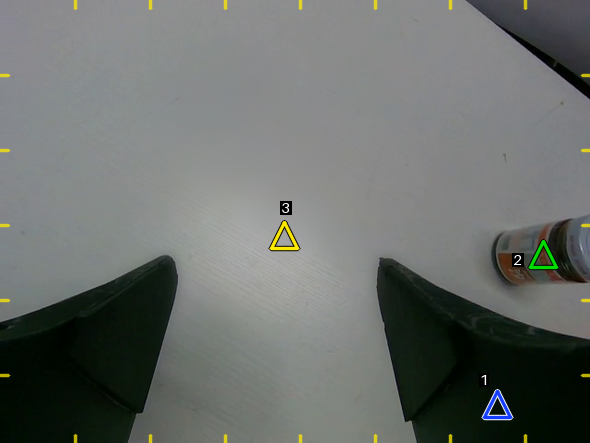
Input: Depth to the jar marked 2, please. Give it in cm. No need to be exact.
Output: 34cm.
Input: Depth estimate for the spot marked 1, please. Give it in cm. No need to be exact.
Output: 7cm.
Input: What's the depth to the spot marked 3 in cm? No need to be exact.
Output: 34cm.
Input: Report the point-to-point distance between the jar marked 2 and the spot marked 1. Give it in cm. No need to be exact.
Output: 34cm.
